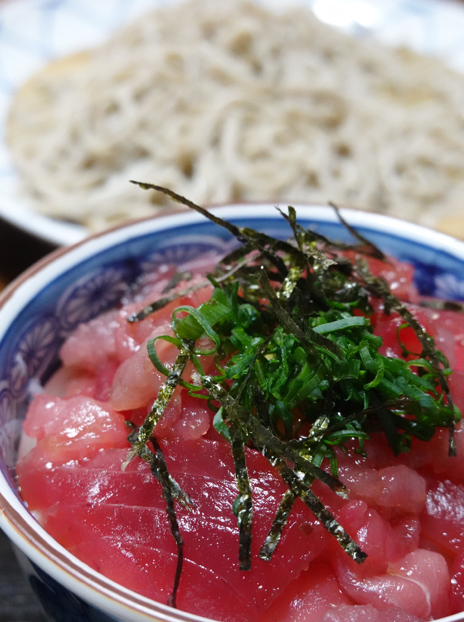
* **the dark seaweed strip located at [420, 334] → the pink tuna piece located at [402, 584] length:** 5.9 cm
